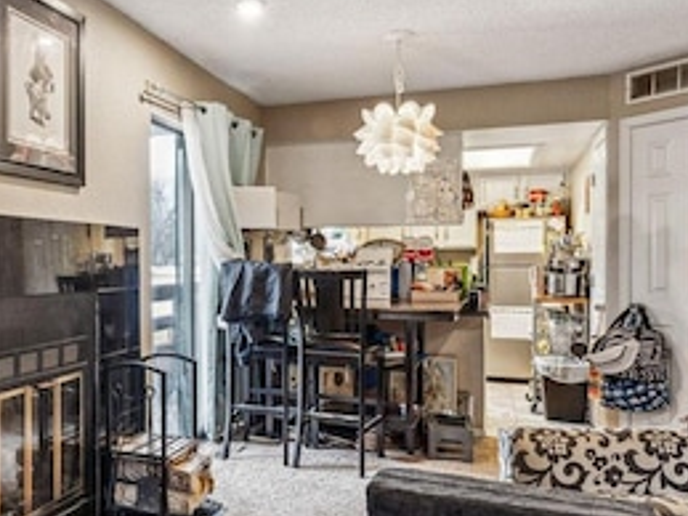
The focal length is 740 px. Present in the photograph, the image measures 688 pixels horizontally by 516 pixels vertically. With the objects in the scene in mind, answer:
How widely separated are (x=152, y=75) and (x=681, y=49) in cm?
307

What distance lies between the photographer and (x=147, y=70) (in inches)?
152

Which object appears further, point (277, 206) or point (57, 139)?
point (277, 206)

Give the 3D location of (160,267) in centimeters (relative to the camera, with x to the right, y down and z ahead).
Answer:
(-113, 6, 435)

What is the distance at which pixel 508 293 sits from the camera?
8.04 metres

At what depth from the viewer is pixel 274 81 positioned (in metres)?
5.09

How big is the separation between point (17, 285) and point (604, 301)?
4079 millimetres

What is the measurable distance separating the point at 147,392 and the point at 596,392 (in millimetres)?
3120

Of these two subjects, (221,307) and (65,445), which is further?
(221,307)

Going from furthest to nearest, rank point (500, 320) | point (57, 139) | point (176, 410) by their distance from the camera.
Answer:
point (500, 320), point (176, 410), point (57, 139)

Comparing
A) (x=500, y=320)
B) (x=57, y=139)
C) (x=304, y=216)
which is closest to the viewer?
(x=57, y=139)

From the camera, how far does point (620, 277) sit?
5.31 metres

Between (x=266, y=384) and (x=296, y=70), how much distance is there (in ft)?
6.68

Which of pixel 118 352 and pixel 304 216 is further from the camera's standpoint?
pixel 304 216

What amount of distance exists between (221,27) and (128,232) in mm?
1197

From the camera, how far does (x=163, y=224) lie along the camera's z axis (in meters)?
4.44

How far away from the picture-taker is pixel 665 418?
5.04m

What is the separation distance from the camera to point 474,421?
17.1ft

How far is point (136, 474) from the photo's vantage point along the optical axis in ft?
10.3

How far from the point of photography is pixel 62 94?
295 centimetres

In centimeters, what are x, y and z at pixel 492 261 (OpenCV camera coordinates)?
(143, 7, 810)

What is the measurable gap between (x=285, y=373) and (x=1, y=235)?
218 cm

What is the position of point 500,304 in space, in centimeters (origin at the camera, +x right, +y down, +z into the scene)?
(151, 51, 806)
